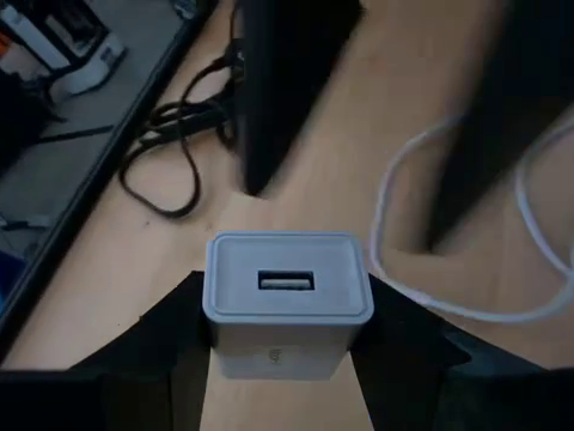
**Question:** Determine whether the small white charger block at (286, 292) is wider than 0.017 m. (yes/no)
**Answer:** Yes.

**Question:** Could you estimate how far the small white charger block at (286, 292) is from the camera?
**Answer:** 3.3 in.

